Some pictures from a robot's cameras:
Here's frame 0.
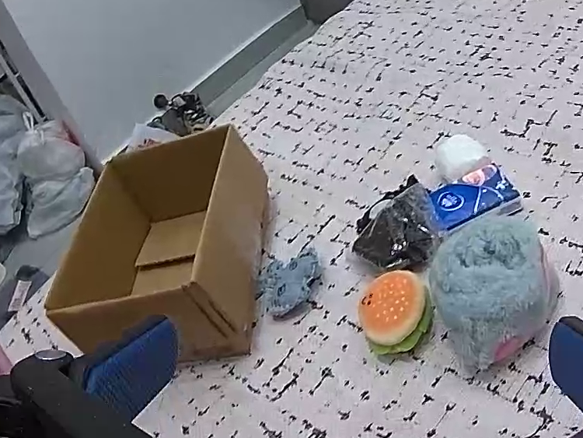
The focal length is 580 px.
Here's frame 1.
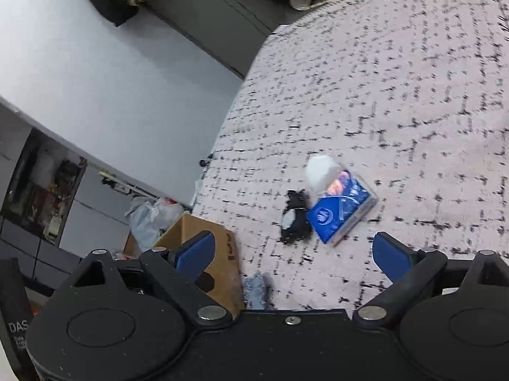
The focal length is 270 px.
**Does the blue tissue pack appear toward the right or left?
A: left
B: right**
B: right

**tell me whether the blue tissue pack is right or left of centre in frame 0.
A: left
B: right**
B: right

